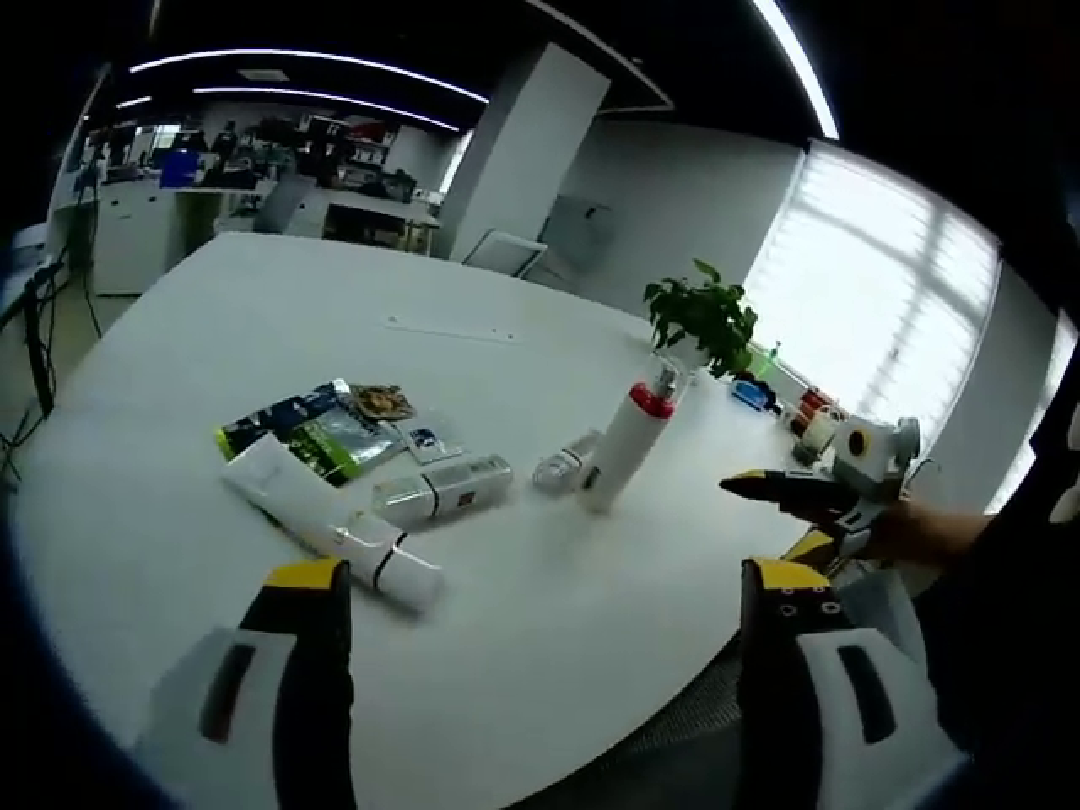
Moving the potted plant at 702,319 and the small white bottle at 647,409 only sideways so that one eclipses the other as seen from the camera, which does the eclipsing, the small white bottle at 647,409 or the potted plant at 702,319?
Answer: the small white bottle
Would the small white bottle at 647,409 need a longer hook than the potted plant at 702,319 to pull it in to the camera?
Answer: no
